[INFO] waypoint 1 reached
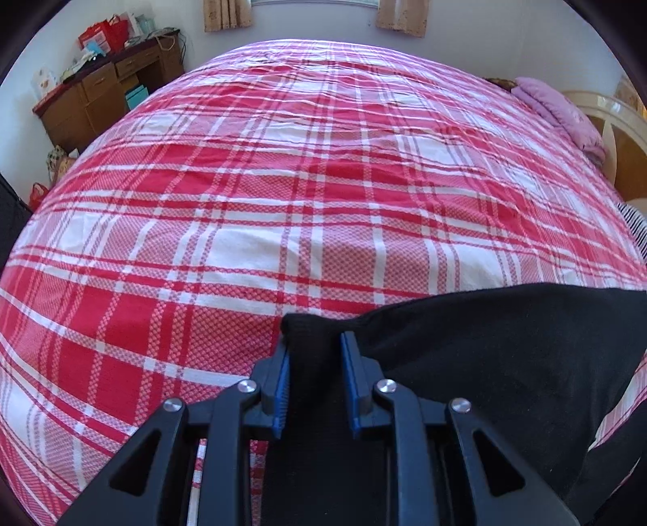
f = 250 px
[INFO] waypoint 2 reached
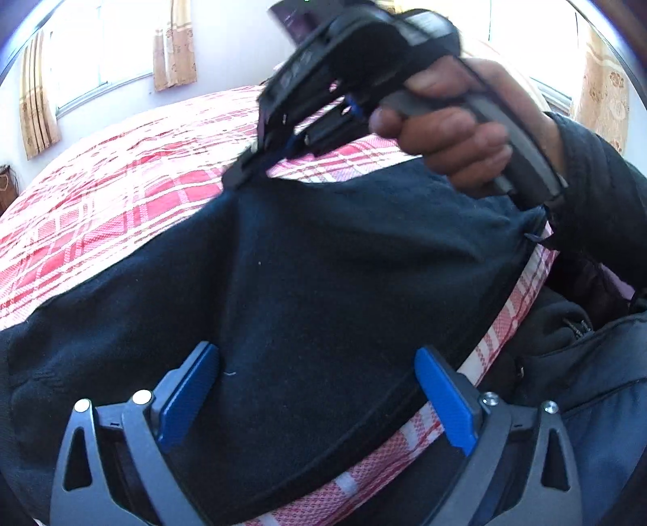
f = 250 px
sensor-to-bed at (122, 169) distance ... 25.4 centimeters
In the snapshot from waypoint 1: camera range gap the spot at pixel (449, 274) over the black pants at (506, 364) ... 3.8 centimeters
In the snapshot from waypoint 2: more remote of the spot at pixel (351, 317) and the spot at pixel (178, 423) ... the spot at pixel (351, 317)
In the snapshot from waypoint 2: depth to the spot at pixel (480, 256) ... 15.7 centimeters
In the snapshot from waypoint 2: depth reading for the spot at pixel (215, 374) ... 9.6 centimeters
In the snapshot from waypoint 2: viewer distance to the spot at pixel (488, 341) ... 12.4 centimeters
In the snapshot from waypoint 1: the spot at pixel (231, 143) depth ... 20.6 centimeters
